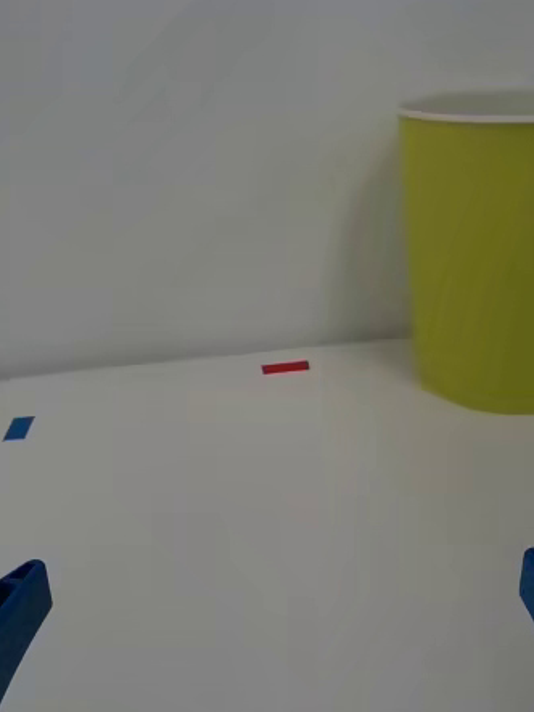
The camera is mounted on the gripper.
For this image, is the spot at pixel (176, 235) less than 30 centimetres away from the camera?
no
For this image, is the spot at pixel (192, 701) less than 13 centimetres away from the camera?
no
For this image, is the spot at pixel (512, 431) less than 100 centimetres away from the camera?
yes
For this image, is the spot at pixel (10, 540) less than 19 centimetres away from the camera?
no
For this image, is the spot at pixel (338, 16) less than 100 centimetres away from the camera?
yes
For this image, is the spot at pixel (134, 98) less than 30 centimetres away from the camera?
no
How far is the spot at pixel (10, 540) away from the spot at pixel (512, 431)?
approx. 37.9 centimetres
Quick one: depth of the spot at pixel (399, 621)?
approx. 33.2 centimetres
